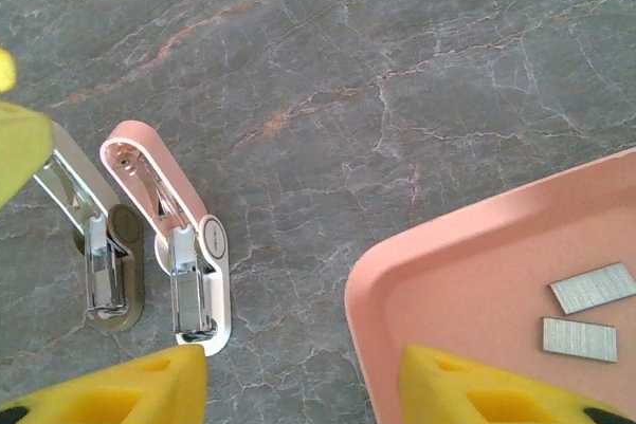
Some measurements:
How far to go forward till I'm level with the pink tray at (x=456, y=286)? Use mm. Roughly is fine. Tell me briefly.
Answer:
73 millimeters.
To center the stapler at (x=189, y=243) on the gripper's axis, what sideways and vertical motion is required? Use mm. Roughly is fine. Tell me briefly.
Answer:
It's 55 millimeters left and 31 millimeters down.
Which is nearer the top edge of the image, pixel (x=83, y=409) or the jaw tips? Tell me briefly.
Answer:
The jaw tips are nearer the top of the image than pixel (x=83, y=409).
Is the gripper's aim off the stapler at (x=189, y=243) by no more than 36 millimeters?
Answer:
no
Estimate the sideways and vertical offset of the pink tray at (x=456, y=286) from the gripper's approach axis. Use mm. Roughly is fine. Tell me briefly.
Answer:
Move 64 millimeters right and 32 millimeters down.
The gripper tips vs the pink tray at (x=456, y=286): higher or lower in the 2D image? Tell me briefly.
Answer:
The gripper tips are lower in the 2D image.
